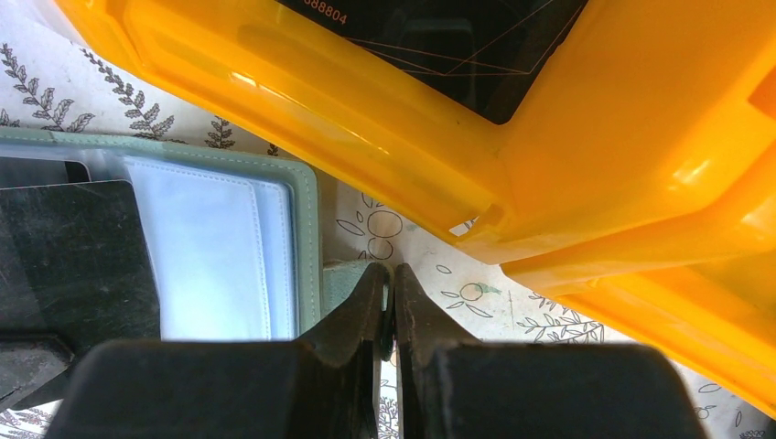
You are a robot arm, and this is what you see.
The lateral shift required before the jaws line up with the black card at <475, 46> is 1.0 inches to the right.
Moving straight along its axis, the tool tip reaches the level of the black card at <475, 46> after 1.2 inches.
